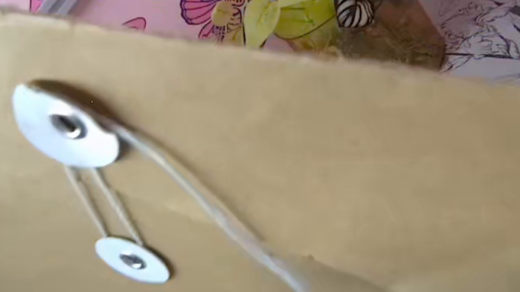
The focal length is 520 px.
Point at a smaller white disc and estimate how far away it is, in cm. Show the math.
Pixel: (127, 258)
Opposite edges: (95, 245), (170, 276)
Apparent size = √((170 - 95)² + (276 - 245)²) = 81 px
Physical size ≈ 2.4 cm
Depth = focal length · physical size / apparent size = 520 · 2.4 / 81 = 15.4 cm
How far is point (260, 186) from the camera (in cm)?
10.0
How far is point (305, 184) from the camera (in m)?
0.094
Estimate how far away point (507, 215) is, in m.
0.078
